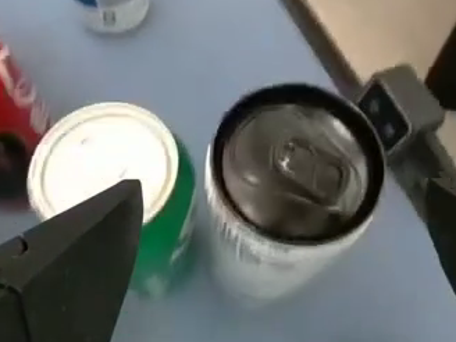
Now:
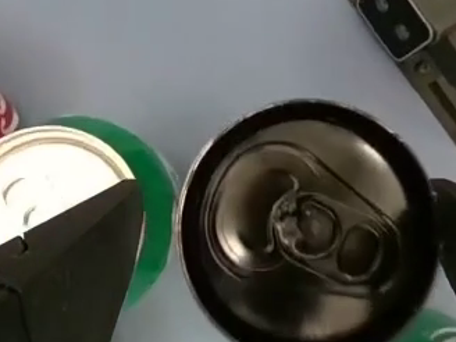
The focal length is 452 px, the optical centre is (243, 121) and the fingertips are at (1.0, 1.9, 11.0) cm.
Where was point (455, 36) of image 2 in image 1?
[430, 136]
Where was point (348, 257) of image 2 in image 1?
[323, 181]
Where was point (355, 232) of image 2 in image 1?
[329, 167]
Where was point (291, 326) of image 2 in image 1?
[278, 223]
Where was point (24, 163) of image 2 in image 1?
[96, 129]
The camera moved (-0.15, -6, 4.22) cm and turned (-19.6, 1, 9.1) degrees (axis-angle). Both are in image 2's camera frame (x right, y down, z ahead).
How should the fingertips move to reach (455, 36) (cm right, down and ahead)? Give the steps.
Match in image 1: (430, 136)
Lens distortion: small
Without the rotation = (430, 136) rotated by (19.6, -1, -9.1) degrees = (419, -54)
Disparity in y = -54 - 36 = -90 px
Pixels from centre = -54 - 121 = -175 px
Depth = (focal length * move down - pixels from centre * move ahead) / disparity = (452 * (-6) - (-175) * 4.22) / (-90) = (-2712 - (-738.5)) / (-90) = -1973.5 / (-90) = 21.9 cm
Right of the camera = (x - centre x) * depth / focal length = (455 - 243) * 21.9 / 452 = 10.3 cm
Down from the camera = (y - centre y) * depth / focal length = (36 - 121) * 21.9 / 452 = -4.1 cm
Offset = (right, down, depth) - fingertips = (10.3, -4.1, 21.9) - (1.0, 1.9, 11.0) = (9.3, -6.0, 10.9) cm
Between the fingers? no
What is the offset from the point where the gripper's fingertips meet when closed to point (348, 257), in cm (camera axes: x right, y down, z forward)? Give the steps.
Match in image 1: (323, 181)
Lens distortion: small
Without the rotation = (323, 181) rotated by (19.6, -1, -9.1) degrees = (312, 12)
Disparity in y = 12 - 257 = -245 px
Pixels from centre = 12 - 121 = -109 px
Depth = (focal length * move down - pixels from centre * move ahead) / disparity = (452 * (-6) - (-109) * 4.22) / (-245) = (-2712 - (-459.98)) / (-245) = -2252.02 / (-245) = 9.2 cm
Right of the camera = (x - centre x) * depth / focal length = (348 - 243) * 9.2 / 452 = 2.1 cm
Down from the camera = (y - centre y) * depth / focal length = (257 - 121) * 9.2 / 452 = 2.8 cm
Offset = (right, down, depth) - fingertips = (2.1, 2.8, 9.2) - (1.0, 1.9, 11.0) = (1.1, 0.9, -1.8) cm
Between the fingers? yes
